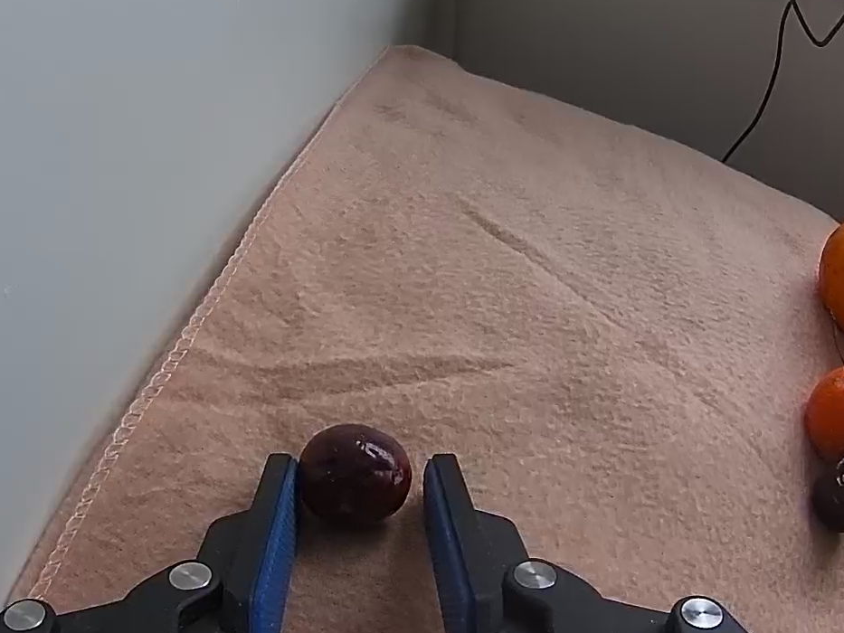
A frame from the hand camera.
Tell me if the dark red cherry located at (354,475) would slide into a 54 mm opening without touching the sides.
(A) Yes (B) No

A

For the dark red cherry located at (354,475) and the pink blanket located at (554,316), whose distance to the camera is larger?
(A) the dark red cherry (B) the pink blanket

B

